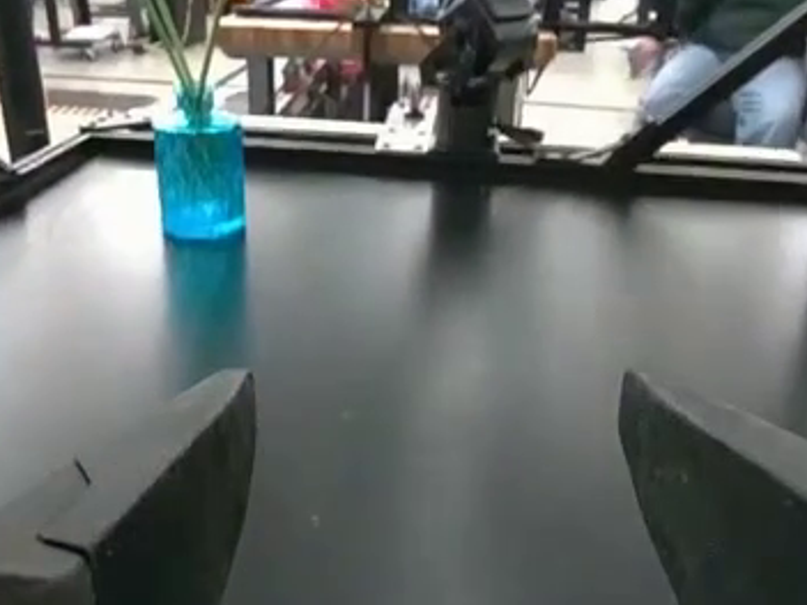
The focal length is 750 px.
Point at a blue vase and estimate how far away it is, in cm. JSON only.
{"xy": [198, 132], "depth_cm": 51.9}
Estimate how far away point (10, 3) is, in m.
2.462
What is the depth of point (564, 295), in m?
0.487
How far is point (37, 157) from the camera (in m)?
0.678
